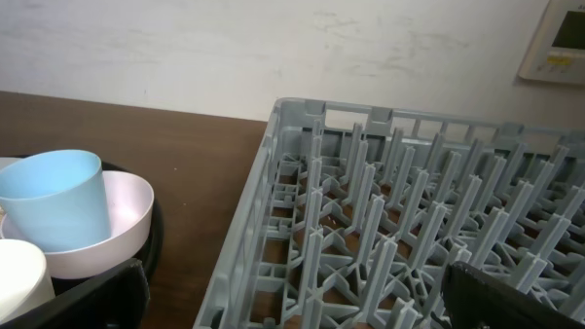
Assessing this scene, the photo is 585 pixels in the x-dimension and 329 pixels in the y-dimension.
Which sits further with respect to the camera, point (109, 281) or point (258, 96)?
point (258, 96)

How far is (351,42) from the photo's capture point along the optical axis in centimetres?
54.1

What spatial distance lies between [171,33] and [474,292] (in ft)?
2.02

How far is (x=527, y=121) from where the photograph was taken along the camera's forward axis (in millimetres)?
579

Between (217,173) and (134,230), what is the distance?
192mm

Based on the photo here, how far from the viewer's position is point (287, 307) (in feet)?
0.86

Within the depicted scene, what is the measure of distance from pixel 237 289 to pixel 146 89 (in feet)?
1.77

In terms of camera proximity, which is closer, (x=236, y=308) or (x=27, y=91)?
(x=236, y=308)

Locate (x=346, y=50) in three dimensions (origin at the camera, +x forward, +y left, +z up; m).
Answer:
(0.548, -0.094, 0.200)

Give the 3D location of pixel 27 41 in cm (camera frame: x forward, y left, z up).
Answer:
(60.0, 50.6, 23.6)

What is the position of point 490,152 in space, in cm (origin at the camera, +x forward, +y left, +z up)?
(41.4, -26.2, 1.6)

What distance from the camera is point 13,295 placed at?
0.18 metres

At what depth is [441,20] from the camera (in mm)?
509

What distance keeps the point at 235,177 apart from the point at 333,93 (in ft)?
0.85

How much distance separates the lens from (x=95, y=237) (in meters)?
0.28

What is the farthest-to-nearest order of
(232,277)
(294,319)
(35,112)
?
(35,112)
(294,319)
(232,277)

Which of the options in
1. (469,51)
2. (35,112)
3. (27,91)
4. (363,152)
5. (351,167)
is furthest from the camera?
(27,91)

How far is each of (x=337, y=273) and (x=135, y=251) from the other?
7.29 inches

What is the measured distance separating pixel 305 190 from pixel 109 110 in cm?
45.5

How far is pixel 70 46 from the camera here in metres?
0.60

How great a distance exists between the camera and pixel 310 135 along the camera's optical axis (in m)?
0.46

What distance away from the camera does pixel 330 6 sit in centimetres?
51.7

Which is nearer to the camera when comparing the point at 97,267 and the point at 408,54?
the point at 97,267
